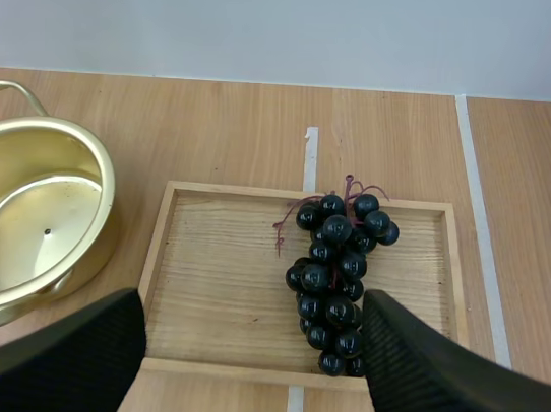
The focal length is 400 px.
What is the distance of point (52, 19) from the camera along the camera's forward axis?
40.2cm

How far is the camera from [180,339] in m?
0.32

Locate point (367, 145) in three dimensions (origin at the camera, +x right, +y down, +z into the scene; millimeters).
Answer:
(96, -63, 403)

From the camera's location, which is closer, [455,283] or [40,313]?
[455,283]

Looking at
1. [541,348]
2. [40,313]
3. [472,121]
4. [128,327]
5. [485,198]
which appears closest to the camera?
[128,327]

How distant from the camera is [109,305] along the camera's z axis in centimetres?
10.0

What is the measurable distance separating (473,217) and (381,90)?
0.17 metres

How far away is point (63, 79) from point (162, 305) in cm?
30.1

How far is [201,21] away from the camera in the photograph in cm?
38.3

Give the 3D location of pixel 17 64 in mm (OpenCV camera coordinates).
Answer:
(-297, -164, 468)

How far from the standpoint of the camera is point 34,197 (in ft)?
1.24

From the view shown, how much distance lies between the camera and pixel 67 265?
283mm

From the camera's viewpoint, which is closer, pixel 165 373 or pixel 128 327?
pixel 128 327

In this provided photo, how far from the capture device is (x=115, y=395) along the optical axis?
0.10 m

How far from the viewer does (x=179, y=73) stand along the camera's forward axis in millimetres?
451

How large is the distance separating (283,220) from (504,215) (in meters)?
0.21

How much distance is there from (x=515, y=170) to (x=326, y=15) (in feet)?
0.79

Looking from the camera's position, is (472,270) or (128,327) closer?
(128,327)

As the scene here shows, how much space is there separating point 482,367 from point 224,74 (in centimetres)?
42.6

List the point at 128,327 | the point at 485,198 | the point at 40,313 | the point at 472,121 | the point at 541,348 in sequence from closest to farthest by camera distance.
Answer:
the point at 128,327
the point at 541,348
the point at 40,313
the point at 485,198
the point at 472,121

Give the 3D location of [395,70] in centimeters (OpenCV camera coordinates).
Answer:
(12.9, -14.5, 41.0)

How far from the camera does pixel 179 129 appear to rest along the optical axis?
422 mm

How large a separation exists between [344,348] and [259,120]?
254 mm
